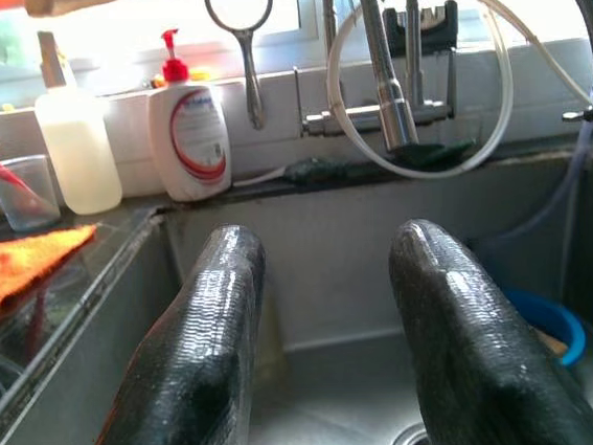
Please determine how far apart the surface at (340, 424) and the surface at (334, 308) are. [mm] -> Roughly 147 mm.
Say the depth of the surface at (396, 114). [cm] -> Roughly 28.5 cm.
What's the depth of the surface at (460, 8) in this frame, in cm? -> Roughly 52.8 cm.
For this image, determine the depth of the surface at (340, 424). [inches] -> Roughly 17.2 in.
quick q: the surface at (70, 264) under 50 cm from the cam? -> Yes.
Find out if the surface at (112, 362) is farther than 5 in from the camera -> Yes.
